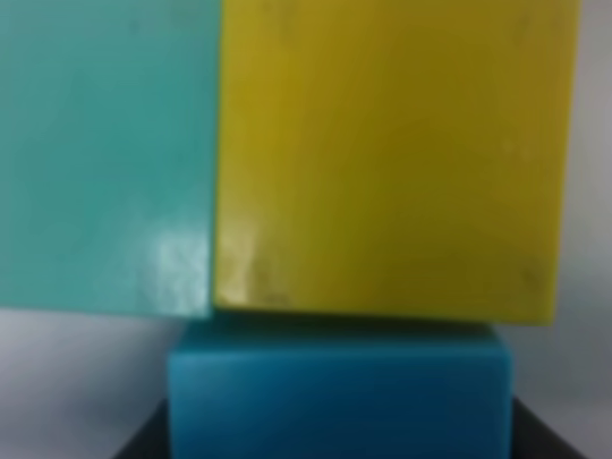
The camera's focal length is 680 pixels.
i need the depth for the teal-green block at [76, 134]
=> 0.075 meters
For this image, determine the depth of the blue block at [336, 418].
=> 0.081 meters
Find the distance between the yellow block at [392, 134] and the camera.
=> 0.072 meters
Depth of the point at [187, 102] from the viewer?
=> 0.073 meters
